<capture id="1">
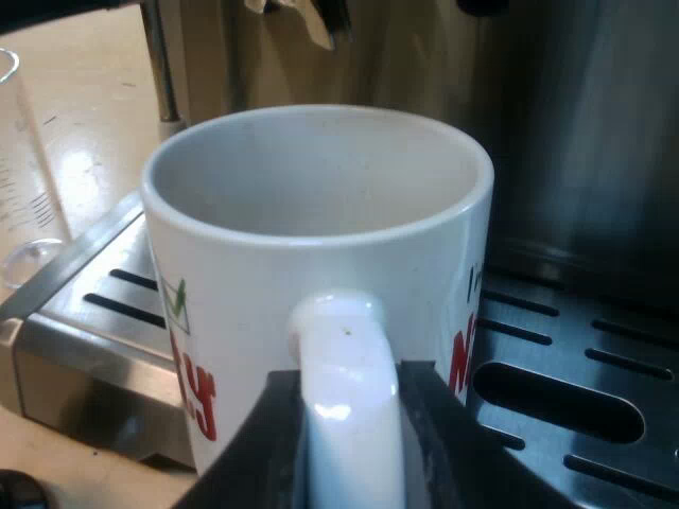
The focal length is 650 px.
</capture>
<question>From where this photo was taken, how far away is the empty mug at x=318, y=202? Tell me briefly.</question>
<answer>Maybe 192 millimeters.</answer>
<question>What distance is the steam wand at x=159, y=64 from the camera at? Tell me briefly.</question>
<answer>That's 269 millimeters.</answer>
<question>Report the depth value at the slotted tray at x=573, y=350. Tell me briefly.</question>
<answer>The depth is 236 millimeters.</answer>
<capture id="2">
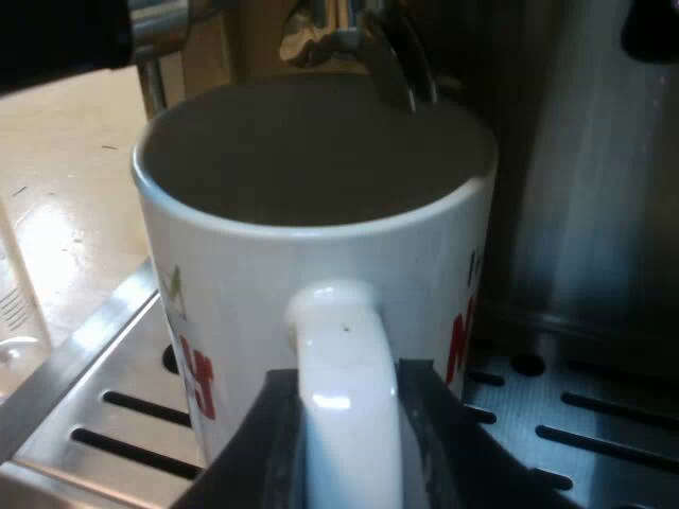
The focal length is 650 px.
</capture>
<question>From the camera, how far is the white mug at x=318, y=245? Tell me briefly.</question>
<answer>I'd estimate 118 millimeters.</answer>
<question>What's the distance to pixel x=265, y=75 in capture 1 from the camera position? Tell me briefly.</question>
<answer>Depth: 268 millimeters.</answer>
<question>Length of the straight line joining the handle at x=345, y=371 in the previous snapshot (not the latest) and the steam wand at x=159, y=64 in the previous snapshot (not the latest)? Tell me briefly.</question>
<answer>My estimate is 209 millimeters.</answer>
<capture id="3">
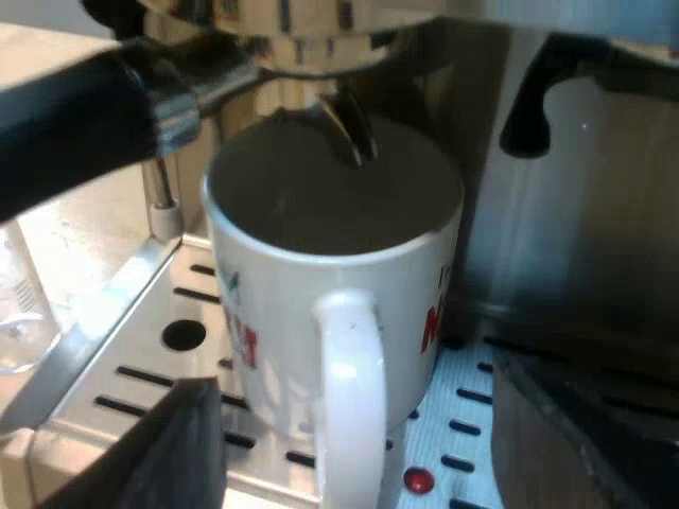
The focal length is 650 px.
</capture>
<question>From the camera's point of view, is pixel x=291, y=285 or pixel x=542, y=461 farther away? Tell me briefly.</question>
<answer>Pixel x=291, y=285 is further.</answer>
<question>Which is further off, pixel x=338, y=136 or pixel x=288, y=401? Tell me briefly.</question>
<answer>Farther: pixel x=288, y=401</answer>
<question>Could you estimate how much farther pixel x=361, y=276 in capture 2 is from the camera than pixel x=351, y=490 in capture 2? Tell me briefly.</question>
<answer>It's 30 millimeters farther away.</answer>
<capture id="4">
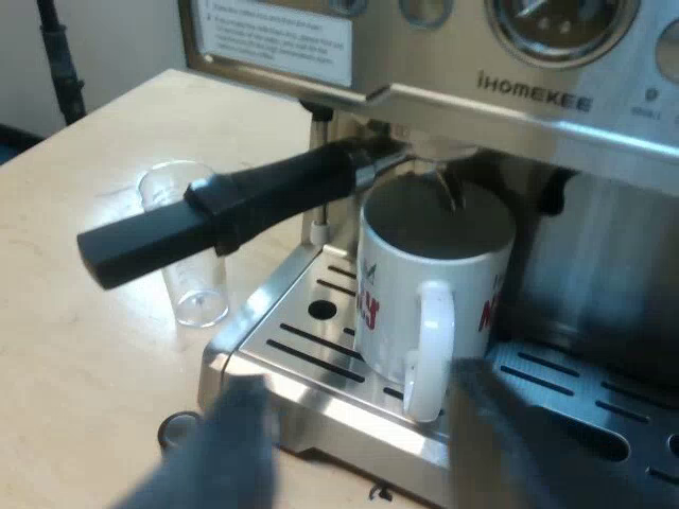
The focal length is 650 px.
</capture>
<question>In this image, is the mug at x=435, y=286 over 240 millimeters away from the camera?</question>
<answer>yes</answer>
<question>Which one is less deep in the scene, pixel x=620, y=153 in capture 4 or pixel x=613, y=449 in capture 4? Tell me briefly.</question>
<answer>Pretty sure it's pixel x=620, y=153 in capture 4.</answer>
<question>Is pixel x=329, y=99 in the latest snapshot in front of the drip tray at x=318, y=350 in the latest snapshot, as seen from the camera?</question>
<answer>yes</answer>
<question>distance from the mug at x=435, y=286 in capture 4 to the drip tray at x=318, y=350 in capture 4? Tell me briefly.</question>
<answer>104 millimeters or so.</answer>
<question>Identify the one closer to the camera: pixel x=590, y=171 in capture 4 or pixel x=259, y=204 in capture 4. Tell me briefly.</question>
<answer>Pixel x=590, y=171 in capture 4, by the look of it.</answer>
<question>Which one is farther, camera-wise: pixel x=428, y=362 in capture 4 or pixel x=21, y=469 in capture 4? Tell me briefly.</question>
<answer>It would be pixel x=21, y=469 in capture 4.</answer>
